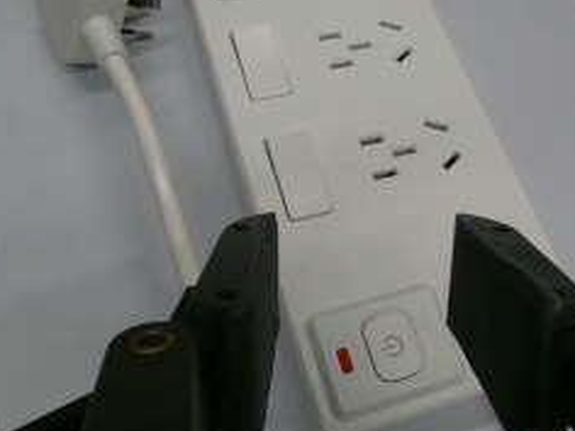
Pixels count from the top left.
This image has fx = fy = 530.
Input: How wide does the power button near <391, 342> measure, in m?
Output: Roughly 0.014 meters
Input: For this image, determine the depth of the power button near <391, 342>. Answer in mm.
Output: Roughly 144 millimeters
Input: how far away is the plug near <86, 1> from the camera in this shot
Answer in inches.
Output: Roughly 6.7 inches
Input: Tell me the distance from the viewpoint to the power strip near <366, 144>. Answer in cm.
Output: Roughly 17.1 centimeters
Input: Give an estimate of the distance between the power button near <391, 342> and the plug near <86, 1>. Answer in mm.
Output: Roughly 144 millimeters
